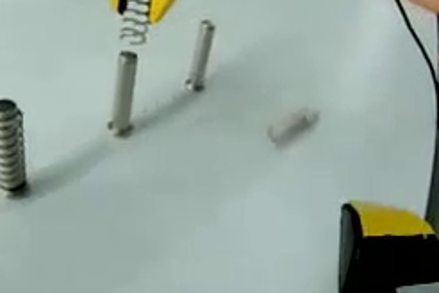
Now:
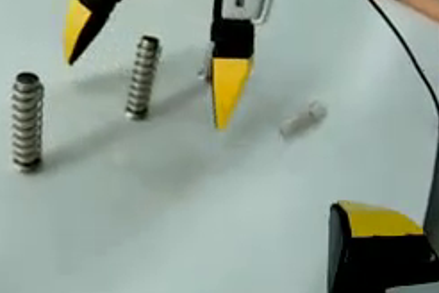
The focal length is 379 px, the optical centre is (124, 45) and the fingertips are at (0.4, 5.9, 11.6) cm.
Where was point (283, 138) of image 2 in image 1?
[275, 147]
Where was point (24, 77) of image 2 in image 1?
[1, 105]
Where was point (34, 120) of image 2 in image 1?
[16, 146]
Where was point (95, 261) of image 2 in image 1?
[84, 284]
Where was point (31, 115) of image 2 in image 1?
[12, 141]
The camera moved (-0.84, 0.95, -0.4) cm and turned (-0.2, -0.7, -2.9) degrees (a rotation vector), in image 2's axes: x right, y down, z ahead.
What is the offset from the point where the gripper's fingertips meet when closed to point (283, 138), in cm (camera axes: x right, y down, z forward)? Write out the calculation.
Same point in image 1: (275, 147)
Lens distortion: too large to triangulate
Depth by eye ≈ 25.1 cm
Right of the camera ≈ 11.5 cm
Down from the camera ≈ 6.7 cm
From the fingertips = (right, down, depth) - fingertips = (11.5, 6.7, 25.1) - (0.4, 5.9, 11.6) = (11.1, 0.8, 13.5) cm
Between the fingers? no
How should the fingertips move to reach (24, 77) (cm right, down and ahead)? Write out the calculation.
Same point in image 1: (1, 105)
Lens distortion: too large to triangulate
Depth by eye ≈ 17.1 cm
Right of the camera ≈ -4.7 cm
Down from the camera ≈ 1.5 cm
From the fingertips = (right, down, depth) - fingertips = (-4.7, 1.5, 17.1) - (0.4, 5.9, 11.6) = (-5.1, -4.4, 5.5) cm
Between the fingers? no
